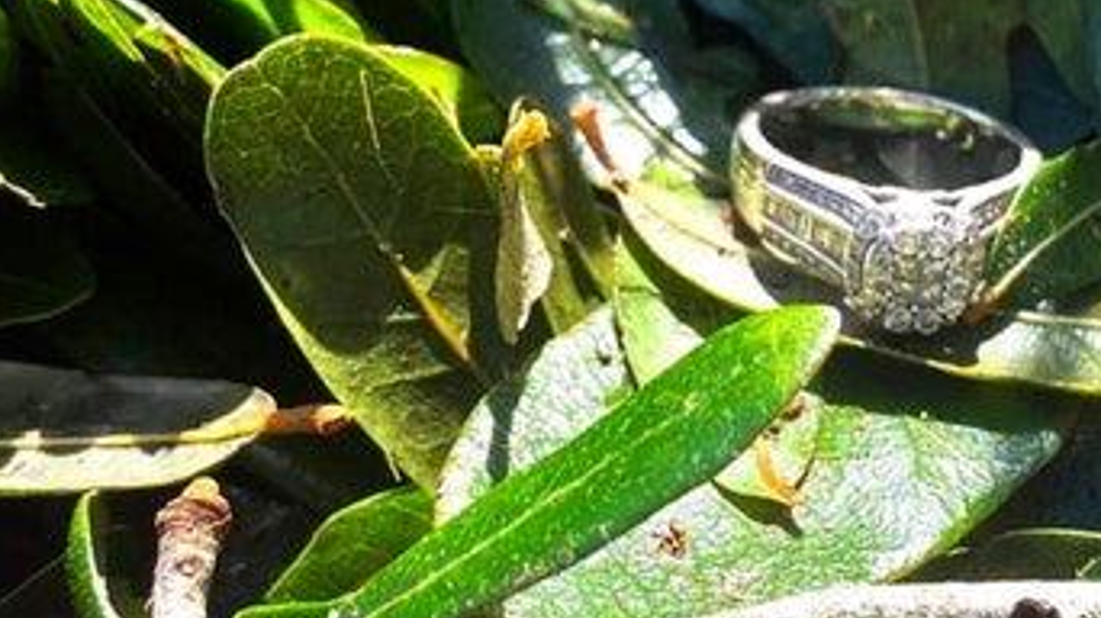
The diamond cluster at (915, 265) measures 0.4 inches across.
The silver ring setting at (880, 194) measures 0.8 inches across.
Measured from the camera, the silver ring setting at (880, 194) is 9.4 inches away.
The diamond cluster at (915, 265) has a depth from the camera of 9.0 inches.
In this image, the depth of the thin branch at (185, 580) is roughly 8.2 inches.
